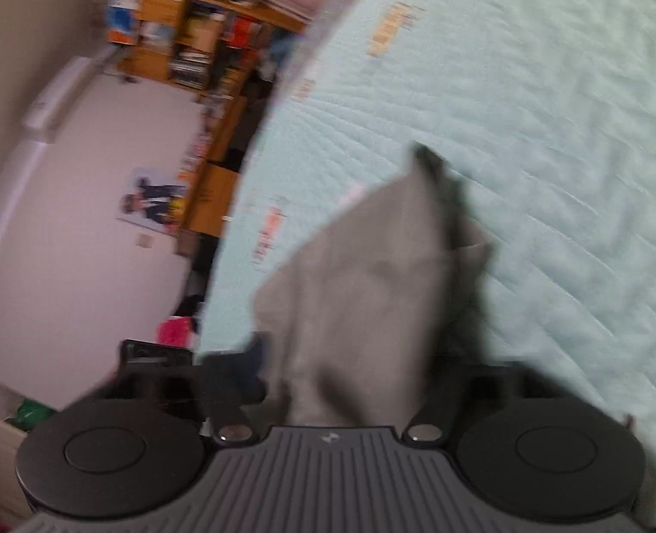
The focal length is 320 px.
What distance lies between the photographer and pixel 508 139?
0.124m

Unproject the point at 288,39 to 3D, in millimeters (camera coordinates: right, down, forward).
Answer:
(-291, -1637, 1896)

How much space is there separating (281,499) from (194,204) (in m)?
1.824

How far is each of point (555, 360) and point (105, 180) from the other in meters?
2.607

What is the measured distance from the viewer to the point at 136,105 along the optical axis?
2125 mm

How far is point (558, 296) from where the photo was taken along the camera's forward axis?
0.088 metres

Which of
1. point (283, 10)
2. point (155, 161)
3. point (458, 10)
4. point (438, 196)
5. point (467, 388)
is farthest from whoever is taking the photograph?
point (155, 161)

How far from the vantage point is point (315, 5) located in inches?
67.88

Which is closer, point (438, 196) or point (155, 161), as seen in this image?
point (438, 196)

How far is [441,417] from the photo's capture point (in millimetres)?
61

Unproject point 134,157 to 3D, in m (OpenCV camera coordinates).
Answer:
(-1.493, -0.833, 2.052)

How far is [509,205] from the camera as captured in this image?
4.62 inches

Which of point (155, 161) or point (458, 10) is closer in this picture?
point (458, 10)

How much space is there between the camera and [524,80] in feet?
0.386

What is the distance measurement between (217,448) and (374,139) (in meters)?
0.255

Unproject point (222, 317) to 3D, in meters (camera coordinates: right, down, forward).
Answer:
(-0.225, 0.109, 0.657)

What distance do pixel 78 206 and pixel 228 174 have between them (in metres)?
1.225

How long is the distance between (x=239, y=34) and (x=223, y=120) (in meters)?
0.727

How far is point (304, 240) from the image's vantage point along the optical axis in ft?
1.110

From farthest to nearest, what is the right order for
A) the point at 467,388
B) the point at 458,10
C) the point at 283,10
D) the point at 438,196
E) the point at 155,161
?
the point at 155,161 → the point at 283,10 → the point at 458,10 → the point at 438,196 → the point at 467,388

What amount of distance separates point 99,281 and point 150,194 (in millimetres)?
719

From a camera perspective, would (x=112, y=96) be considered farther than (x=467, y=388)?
Yes

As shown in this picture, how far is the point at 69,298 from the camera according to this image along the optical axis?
1670 mm
